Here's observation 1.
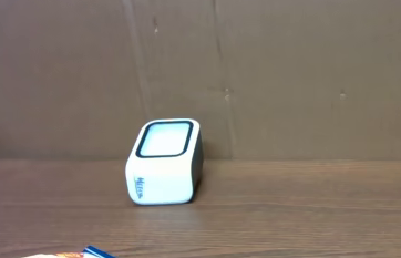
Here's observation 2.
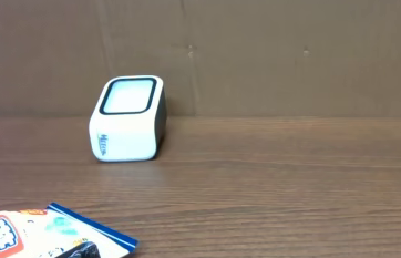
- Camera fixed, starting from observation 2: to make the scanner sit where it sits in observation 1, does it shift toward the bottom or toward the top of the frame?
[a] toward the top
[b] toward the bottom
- b
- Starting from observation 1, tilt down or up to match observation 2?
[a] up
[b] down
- b
